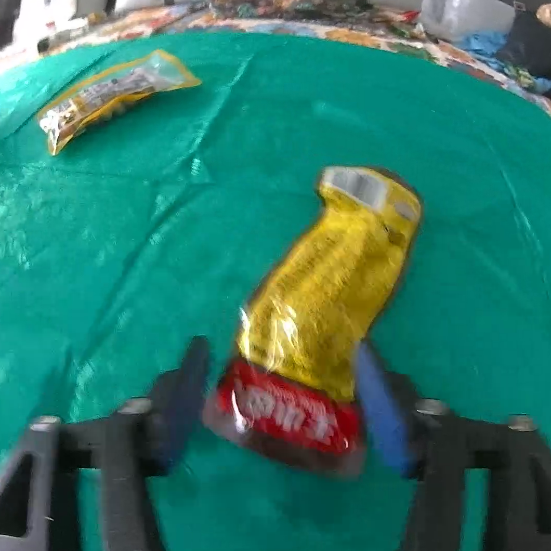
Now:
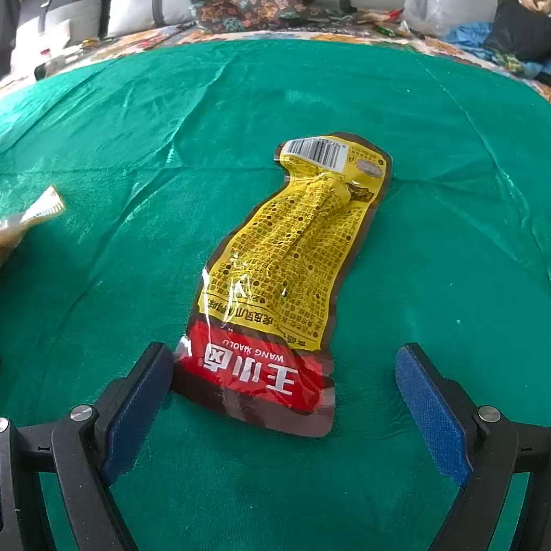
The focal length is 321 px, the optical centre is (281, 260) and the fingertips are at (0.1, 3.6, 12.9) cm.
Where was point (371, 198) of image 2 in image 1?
[406, 244]
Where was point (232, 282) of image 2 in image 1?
[275, 328]
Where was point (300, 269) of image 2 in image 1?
[342, 319]
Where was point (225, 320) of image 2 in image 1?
[269, 369]
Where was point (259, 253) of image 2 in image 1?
[303, 299]
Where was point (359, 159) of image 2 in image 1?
[397, 201]
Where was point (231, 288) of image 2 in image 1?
[275, 335]
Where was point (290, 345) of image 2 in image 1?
[330, 396]
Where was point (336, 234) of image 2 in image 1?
[374, 283]
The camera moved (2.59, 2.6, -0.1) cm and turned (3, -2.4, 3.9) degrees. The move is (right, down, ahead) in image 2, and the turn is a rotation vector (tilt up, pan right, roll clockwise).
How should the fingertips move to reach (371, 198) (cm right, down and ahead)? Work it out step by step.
In image 1: (406, 244)
Lens distortion: small
Corrected for the turn = (406, 244) rotated by (-3, 2.4, -3.9) degrees = (421, 252)
Parallax in y = 252 − 198 = 54 px
Pixels from centre = 252 − 260 = -8 px
Depth = (focal length × move down − pixels from centre × move ahead) ÷ parallax = (321 × 2.6 − (-8) × (-0.1)) ÷ 54 = (834.6 − 0.8) ÷ 54 = 833.8 ÷ 54 = 15.4 cm
Right of the camera ≈ 4.5 cm
Down from the camera ≈ -3.1 cm
From the fingertips = (right, down, depth) − fingertips = (4.5, -3.1, 15.4) − (0.1, 3.6, 12.9) = (4.4, -6.7, 2.5) cm
Between the fingers? no
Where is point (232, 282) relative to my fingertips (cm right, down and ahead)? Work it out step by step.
In image 1: (275, 328)
Lens distortion: small
Corrected for the turn = (275, 328) rotated by (-3, 2.4, -3.9) degrees = (294, 346)
Parallax in y = 346 − 282 = 64 px
Pixels from centre = 346 − 260 = 86 px
Depth = (focal length × move down − pixels from centre × move ahead) ÷ parallax = (321 × 2.6 − 86 × (-0.1)) ÷ 64 = (834.6 − (-8.6)) ÷ 64 = 843.2 ÷ 64 = 13.2 cm
Right of the camera = (x − centre x) × depth ÷ focal length = (232 − 281) × 13.2 ÷ 321 = -2.0 cm
Down from the camera = (y − centre y) × depth ÷ focal length = (282 − 260) × 13.2 ÷ 321 = 0.9 cm
From the fingertips = (right, down, depth) − fingertips = (-2.0, 0.9, 13.2) − (0.1, 3.6, 12.9) = (-2.1, -2.7, 0.3) cm
Between the fingers? no
